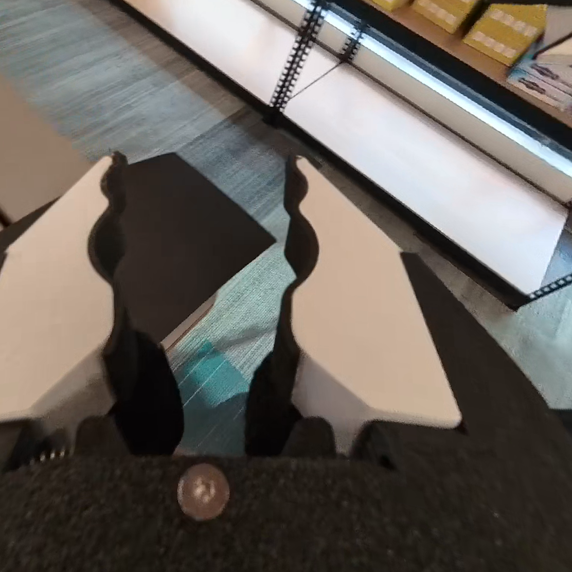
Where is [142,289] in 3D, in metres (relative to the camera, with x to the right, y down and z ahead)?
(-0.220, 0.001, 0.607)

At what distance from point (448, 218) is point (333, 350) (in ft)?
6.02

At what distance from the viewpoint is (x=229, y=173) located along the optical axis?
5.320ft

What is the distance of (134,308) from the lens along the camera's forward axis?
591 mm

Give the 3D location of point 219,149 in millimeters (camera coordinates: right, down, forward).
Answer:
(-287, -588, 1656)

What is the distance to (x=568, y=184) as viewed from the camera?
6.518ft

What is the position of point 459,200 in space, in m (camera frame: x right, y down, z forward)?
(0.694, -0.384, 1.847)

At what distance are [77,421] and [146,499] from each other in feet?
0.07

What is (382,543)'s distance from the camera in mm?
55

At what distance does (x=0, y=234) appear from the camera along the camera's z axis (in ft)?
1.82

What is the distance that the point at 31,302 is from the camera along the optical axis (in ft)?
0.24

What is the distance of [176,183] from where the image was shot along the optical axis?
0.74 metres

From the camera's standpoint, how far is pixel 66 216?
93 mm

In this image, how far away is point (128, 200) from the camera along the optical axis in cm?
66.2
